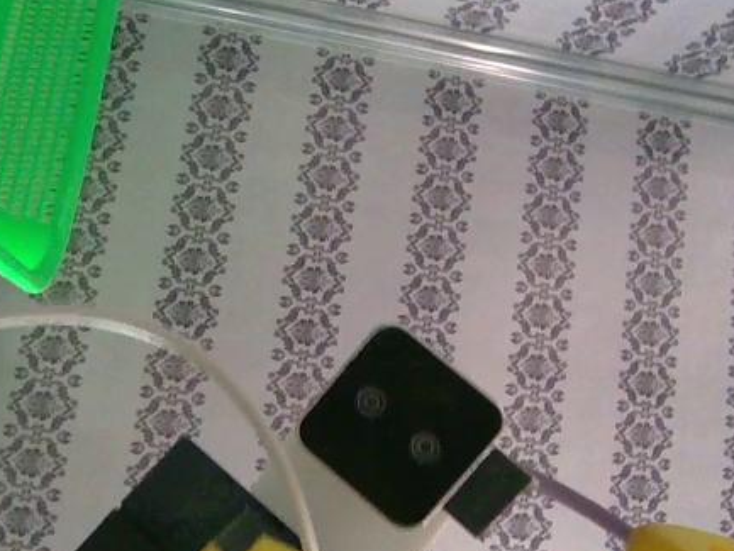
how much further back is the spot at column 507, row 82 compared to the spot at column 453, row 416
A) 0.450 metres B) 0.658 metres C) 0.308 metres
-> B
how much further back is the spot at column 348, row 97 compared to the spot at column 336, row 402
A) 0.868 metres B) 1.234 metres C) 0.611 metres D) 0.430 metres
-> C
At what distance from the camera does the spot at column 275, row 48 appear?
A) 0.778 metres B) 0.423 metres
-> A
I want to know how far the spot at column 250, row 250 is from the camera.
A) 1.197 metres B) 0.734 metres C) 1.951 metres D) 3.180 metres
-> B
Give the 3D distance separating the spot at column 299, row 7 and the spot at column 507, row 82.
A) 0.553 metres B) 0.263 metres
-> B
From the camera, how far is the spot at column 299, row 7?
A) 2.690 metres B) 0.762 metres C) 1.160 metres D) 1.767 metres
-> B
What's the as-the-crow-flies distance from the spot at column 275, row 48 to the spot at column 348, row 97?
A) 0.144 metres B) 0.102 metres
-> B
